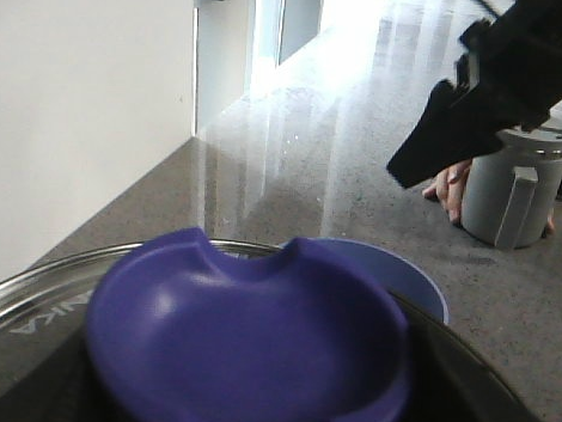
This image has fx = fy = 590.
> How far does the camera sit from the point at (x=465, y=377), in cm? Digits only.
9
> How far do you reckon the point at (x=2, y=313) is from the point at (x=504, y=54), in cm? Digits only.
30
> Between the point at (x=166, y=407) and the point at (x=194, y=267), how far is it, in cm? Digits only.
4
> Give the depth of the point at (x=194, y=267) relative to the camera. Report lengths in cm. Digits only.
12
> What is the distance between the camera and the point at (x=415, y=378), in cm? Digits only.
10
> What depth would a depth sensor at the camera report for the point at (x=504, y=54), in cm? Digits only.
35
